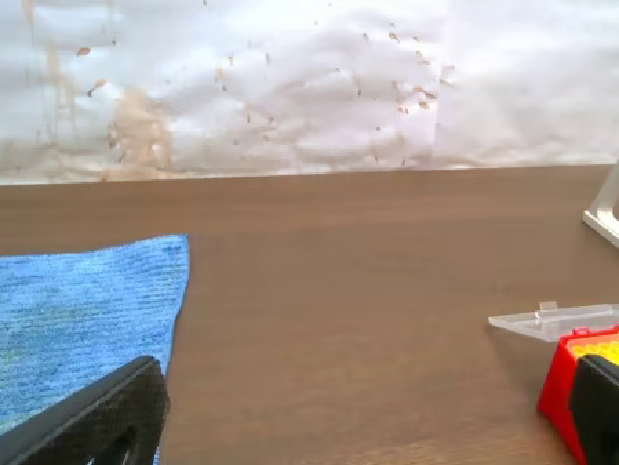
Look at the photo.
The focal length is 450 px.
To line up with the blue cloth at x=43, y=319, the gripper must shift left.
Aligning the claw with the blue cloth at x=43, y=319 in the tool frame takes 258 mm to the left and 150 mm down.
